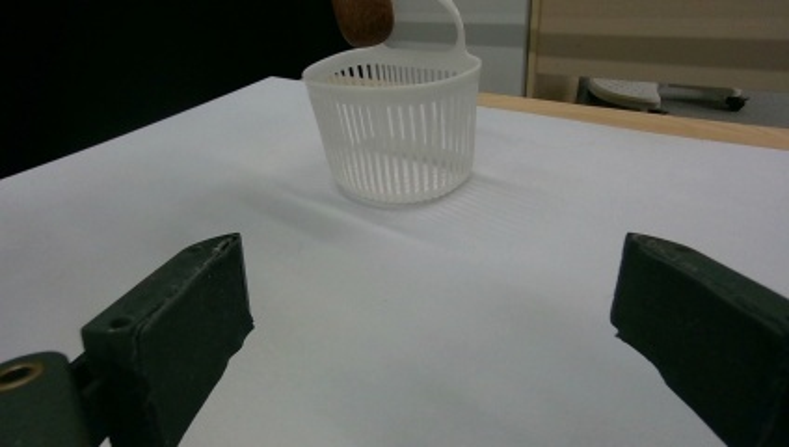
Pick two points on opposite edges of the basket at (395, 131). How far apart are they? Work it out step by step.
Actual size ~ 12.4 cm
Opposite edges: (319, 129), (478, 81)
Size in pixels = sqrt((478 - 319)**2 + (129 - 81)**2) = 166 px
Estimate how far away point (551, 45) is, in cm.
137.0
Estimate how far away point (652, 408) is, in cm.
17.1
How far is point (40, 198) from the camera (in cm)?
40.6
